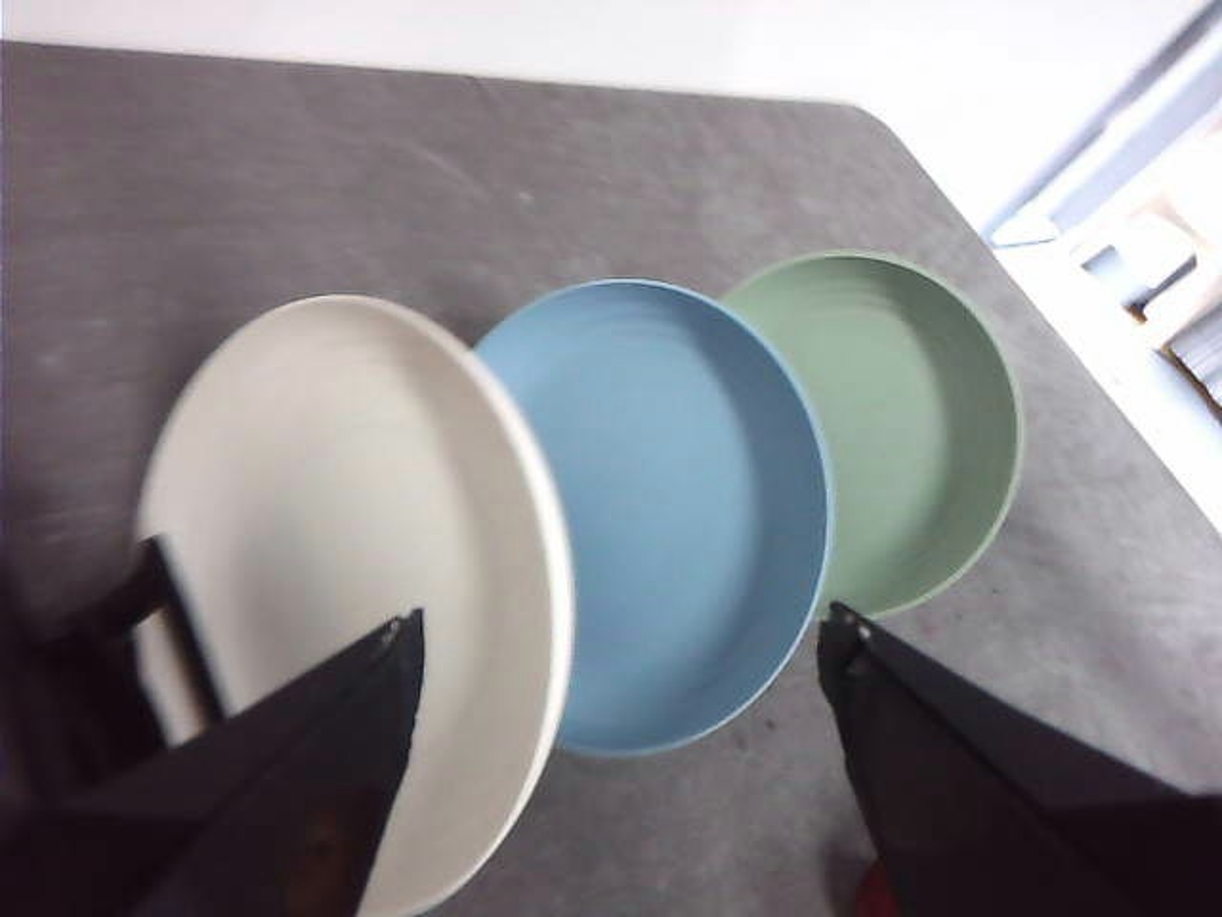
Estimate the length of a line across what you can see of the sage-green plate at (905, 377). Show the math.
Actual span ≈ 18.3 cm
Edge pixels: (842, 253), (945, 585)
Span in the image = √((945 − 842)² + (585 − 253)²) = 348 px
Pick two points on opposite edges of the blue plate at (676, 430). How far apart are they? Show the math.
Actual span ≈ 19.1 cm
Edge pixels: (625, 281), (719, 724)
Span in the image = √((719 − 625)² + (724 − 281)²) = 453 px
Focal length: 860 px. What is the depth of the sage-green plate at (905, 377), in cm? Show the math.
Distance = focal length × actual span / span in the image = 860 × 18.3 / 348 = 45.2 cm
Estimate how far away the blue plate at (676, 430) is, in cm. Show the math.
Distance = focal length × actual span / span in the image = 860 × 19.1 / 453 = 36.3 cm
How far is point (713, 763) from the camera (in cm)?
44.8
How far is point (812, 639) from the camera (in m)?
0.524
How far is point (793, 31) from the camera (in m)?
0.859
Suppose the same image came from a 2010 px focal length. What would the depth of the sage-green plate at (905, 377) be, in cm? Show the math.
Distance = focal length × actual span / span in the image = 2010 × 18.3 / 348 = 105.7 cm
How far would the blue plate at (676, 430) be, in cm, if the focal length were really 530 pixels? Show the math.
Distance = focal length × actual span / span in the image = 530 × 19.1 / 453 = 22.3 cm
